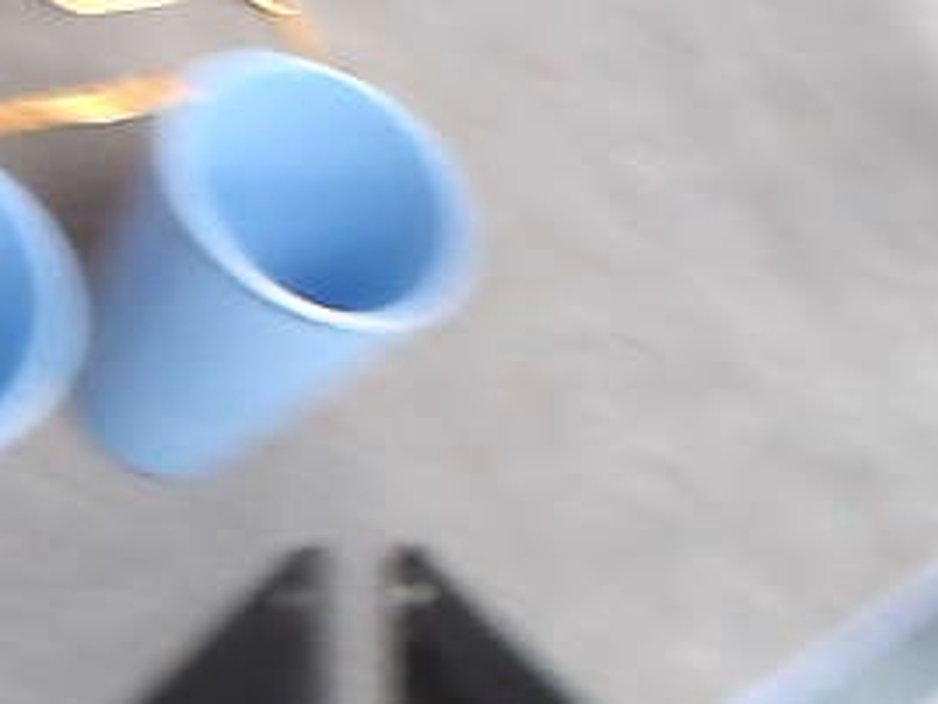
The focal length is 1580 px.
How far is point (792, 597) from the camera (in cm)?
54.2
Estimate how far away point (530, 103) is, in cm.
62.7
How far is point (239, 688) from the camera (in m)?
0.103
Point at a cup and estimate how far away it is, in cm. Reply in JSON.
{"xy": [295, 232], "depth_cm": 45.5}
